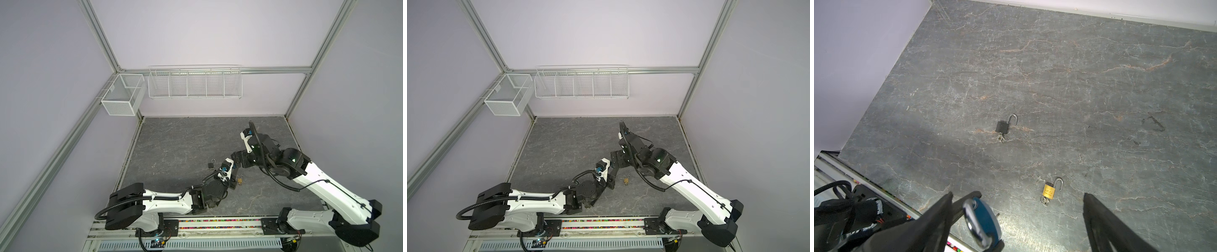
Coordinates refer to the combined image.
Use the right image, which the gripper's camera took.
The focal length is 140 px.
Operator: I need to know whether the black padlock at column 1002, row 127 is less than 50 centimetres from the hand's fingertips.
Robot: Yes.
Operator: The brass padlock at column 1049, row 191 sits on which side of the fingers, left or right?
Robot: Right.
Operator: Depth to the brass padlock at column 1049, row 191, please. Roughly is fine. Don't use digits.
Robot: Thirty-three centimetres.
